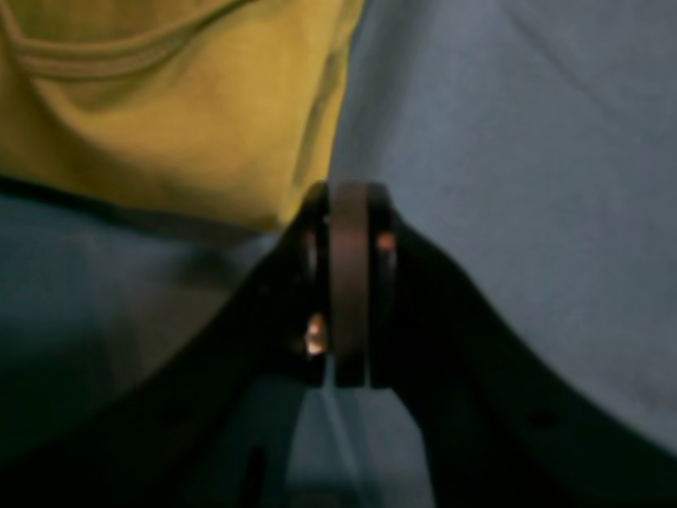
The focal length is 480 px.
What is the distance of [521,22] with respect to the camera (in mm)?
164

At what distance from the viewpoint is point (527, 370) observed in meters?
0.06

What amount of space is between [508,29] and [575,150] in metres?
0.05

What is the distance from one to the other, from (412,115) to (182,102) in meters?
0.08

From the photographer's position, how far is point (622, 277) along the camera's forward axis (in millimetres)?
150

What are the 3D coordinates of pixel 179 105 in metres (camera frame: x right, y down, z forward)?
(-0.044, -0.042, 0.134)

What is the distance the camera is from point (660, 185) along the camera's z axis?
14.9cm

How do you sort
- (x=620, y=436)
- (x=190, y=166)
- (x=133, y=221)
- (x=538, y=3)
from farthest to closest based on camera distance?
(x=133, y=221) > (x=538, y=3) > (x=190, y=166) > (x=620, y=436)

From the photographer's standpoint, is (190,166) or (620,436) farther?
(190,166)

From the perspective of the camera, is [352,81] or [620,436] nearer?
[620,436]

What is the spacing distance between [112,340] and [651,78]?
0.731ft

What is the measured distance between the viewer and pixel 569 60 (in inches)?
6.25

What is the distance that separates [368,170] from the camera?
0.566ft

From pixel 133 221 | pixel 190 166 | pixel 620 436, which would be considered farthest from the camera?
pixel 133 221

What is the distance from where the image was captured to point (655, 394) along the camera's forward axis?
0.15 m

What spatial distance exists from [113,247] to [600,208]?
187 millimetres

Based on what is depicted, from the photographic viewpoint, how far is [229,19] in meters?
0.13

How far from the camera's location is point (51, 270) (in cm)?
20.8

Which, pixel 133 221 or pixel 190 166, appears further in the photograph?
pixel 133 221

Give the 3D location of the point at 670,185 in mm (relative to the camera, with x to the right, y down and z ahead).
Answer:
(108, -22, 148)

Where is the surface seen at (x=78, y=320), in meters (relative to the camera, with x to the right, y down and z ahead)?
(-0.108, 0.027, 0.203)

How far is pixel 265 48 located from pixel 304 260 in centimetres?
7.4

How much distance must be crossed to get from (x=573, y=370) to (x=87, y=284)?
190mm
